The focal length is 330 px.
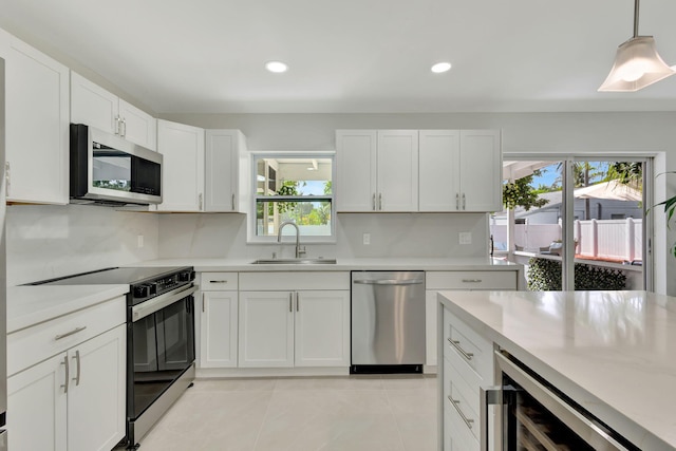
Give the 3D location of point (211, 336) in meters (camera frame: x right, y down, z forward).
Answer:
(-1.03, 0.91, 2.70)

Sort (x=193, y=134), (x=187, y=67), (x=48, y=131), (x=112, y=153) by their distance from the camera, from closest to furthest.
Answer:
1. (x=48, y=131)
2. (x=112, y=153)
3. (x=187, y=67)
4. (x=193, y=134)

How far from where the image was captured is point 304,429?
81.4 inches

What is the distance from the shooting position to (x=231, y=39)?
6.96ft

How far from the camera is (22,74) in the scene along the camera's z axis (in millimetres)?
1560

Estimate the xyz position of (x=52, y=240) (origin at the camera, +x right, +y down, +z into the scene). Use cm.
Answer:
(-179, 9, 207)

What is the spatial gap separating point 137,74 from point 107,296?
1.85m

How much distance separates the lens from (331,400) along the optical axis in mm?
2395

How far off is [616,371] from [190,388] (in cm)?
274

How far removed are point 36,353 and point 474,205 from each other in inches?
124

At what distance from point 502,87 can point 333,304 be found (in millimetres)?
2368

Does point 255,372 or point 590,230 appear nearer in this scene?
point 255,372

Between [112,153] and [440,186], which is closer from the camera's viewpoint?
[112,153]

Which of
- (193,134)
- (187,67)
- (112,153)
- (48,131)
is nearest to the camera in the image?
(48,131)

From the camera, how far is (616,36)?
82.7 inches

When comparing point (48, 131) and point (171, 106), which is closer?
point (48, 131)

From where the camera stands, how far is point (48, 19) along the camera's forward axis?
6.23 ft

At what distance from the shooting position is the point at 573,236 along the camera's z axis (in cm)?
347

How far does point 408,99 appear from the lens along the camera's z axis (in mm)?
3105

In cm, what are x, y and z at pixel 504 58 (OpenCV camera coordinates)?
(120, -120, 238)

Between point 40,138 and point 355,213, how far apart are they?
242cm

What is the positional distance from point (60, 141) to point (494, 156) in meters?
3.26

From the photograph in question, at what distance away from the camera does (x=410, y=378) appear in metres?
2.73
